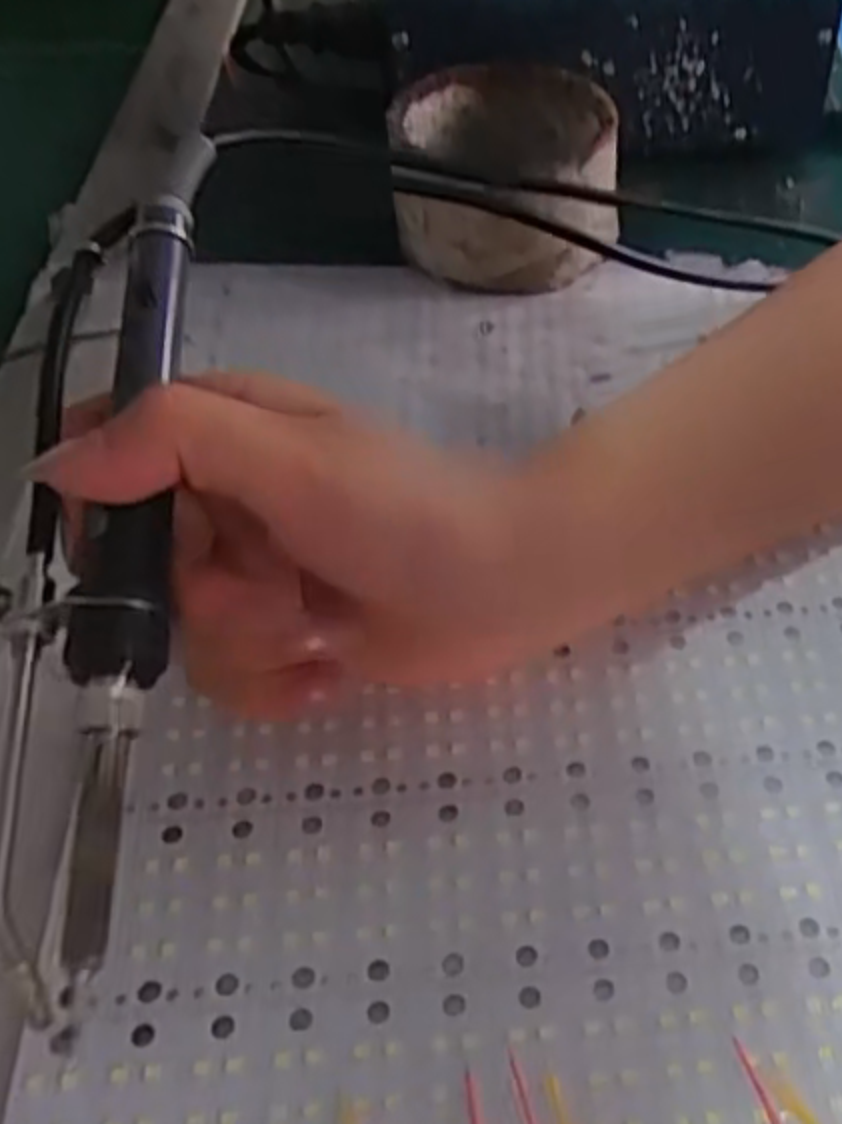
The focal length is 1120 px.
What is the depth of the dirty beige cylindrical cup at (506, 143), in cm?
42.5
